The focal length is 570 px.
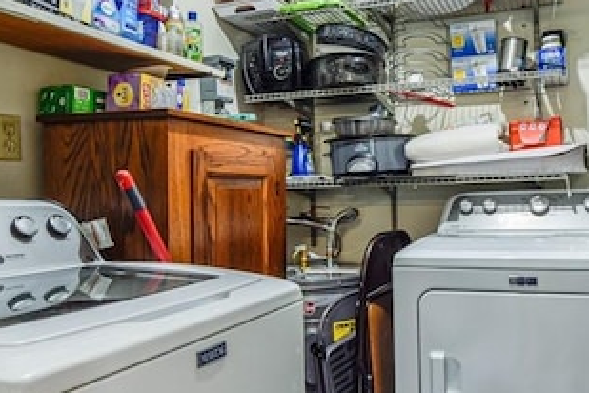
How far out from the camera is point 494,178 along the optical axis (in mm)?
2325

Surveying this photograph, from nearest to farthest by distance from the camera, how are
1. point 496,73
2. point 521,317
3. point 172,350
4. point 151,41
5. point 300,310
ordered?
1. point 172,350
2. point 300,310
3. point 521,317
4. point 151,41
5. point 496,73

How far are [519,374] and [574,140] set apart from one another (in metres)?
1.23

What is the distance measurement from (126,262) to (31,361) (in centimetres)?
92

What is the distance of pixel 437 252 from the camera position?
182 cm

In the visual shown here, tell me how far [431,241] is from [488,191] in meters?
0.57

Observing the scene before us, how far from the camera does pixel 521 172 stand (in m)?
2.15

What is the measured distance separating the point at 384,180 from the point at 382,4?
75 cm

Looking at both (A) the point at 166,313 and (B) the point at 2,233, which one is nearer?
(A) the point at 166,313

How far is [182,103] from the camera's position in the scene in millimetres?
1919

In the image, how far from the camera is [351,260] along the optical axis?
9.38 feet

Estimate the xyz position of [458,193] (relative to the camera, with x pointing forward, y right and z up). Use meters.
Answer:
(2.59, 0.78, 0.01)

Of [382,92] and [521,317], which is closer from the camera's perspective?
[521,317]

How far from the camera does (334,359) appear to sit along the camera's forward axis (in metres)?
2.06

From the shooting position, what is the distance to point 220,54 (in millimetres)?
2715

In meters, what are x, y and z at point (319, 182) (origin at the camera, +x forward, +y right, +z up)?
(2.68, 0.13, 0.06)

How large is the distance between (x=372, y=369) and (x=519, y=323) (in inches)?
27.1

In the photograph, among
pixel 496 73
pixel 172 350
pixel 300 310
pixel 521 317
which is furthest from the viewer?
pixel 496 73

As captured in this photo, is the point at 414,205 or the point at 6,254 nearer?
the point at 6,254

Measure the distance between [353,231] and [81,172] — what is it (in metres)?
1.47

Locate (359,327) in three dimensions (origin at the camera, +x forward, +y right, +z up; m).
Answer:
(2.12, 0.25, -0.50)

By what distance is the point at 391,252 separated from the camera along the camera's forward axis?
7.74 feet

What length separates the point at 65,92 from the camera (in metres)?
1.81
